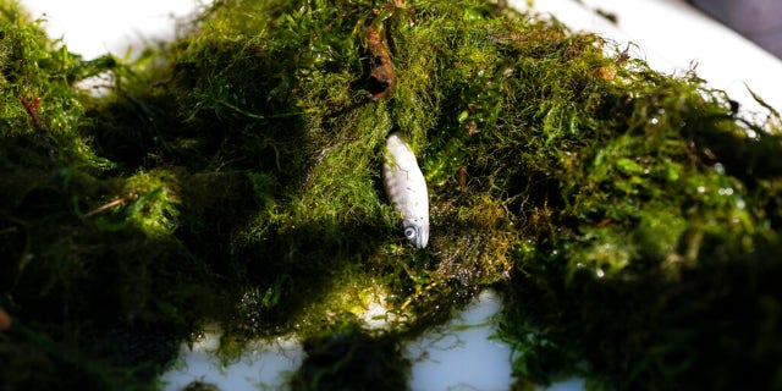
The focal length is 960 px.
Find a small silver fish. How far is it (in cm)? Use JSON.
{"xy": [406, 188], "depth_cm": 29.4}
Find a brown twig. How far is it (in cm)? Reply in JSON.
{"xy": [380, 62], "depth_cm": 30.3}
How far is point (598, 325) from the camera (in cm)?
26.5
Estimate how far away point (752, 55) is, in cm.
33.9
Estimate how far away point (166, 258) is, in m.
0.28
